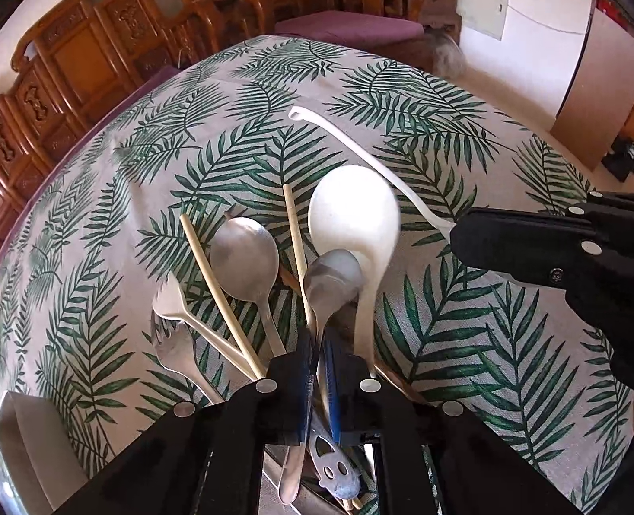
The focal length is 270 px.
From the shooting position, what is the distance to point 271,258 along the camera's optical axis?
146mm

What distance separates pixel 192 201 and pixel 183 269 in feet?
0.194

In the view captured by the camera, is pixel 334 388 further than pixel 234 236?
No

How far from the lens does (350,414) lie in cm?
6.7

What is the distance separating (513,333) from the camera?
11.8 centimetres

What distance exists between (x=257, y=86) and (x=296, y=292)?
0.865 feet

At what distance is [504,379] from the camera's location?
0.107 metres

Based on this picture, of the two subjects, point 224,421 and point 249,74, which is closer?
point 224,421

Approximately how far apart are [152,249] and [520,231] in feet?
0.713

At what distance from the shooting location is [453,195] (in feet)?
0.539

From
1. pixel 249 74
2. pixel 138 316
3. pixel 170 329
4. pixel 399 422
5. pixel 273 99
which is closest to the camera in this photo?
pixel 399 422

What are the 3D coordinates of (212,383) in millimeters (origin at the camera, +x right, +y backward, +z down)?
(-58, -127, 69)

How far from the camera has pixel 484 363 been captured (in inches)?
4.49

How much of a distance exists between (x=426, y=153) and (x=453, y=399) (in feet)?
0.567

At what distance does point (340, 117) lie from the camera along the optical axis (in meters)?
0.215

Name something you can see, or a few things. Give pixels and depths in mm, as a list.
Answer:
- white fork (171,303): 130 mm
- metal fork (178,350): 122 mm
- metal spoon (333,283): 132 mm
- white ladle (355,216): 143 mm

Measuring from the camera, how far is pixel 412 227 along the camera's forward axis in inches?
6.15

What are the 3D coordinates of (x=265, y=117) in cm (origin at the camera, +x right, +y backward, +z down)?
(-4.9, -22.7, -13.5)
